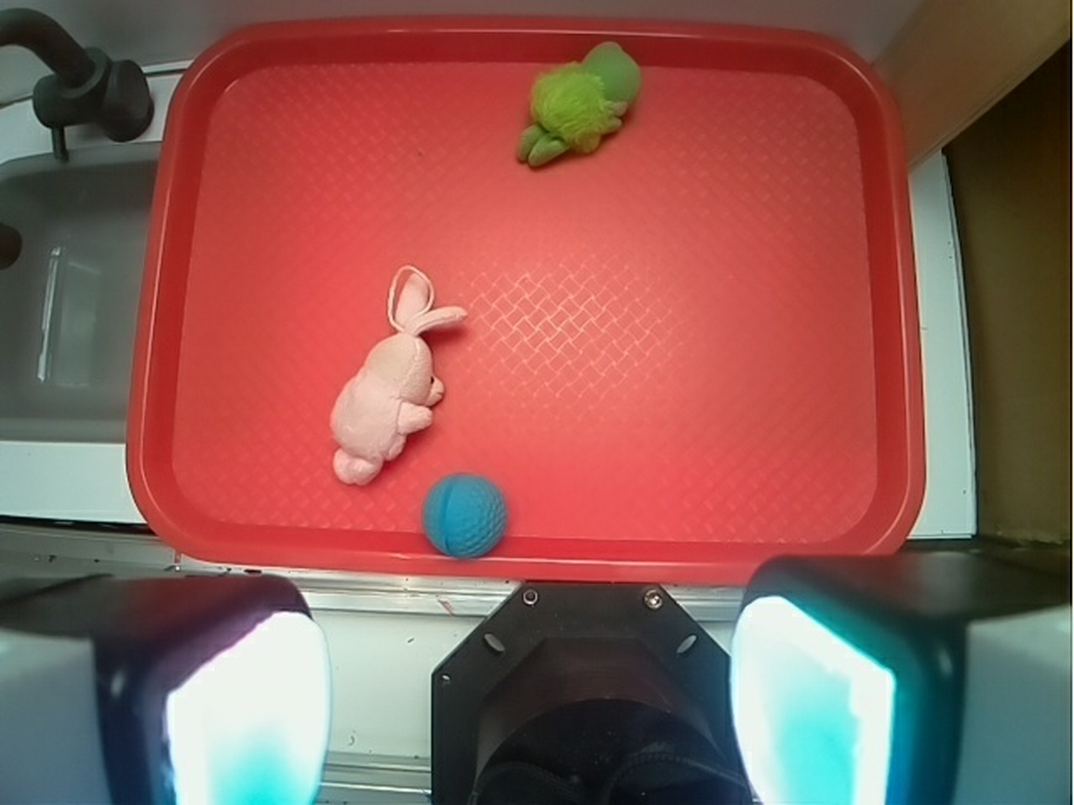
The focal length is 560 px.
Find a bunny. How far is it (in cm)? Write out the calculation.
Pixel: (386, 405)
Edges: (360, 366), (438, 402)
Span in the image = √((438 - 360)² + (402 - 366)²) = 86 px
Actual span ≈ 4.5 cm
Depth = focal length × actual span / span in the image = 560 × 4.5 / 86 = 29.3 cm
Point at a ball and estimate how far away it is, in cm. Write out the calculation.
Pixel: (462, 515)
Edges: (423, 516), (507, 516)
Span in the image = 507 - 423 = 84 px
Actual span ≈ 4.2 cm
Depth = focal length × actual span / span in the image = 560 × 4.2 / 84 = 28.0 cm
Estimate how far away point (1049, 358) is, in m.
0.26
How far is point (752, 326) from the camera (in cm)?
30.7
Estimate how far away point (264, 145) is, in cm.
32.2
